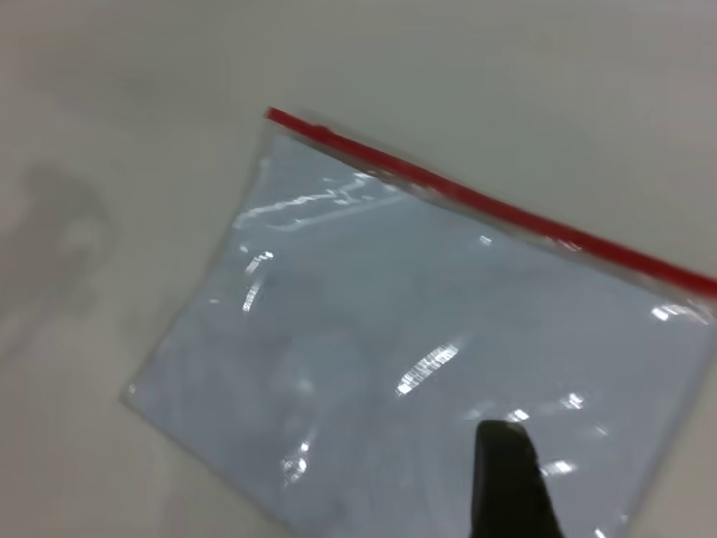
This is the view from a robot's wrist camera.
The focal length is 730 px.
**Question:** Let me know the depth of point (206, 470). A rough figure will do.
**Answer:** ~46 centimeters

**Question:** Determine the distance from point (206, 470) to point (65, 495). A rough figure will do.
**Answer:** ~11 centimeters

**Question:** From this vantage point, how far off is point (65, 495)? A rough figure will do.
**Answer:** ~49 centimeters

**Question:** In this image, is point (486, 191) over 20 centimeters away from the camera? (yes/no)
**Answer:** yes

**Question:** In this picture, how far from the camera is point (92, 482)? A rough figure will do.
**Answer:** ~49 centimeters

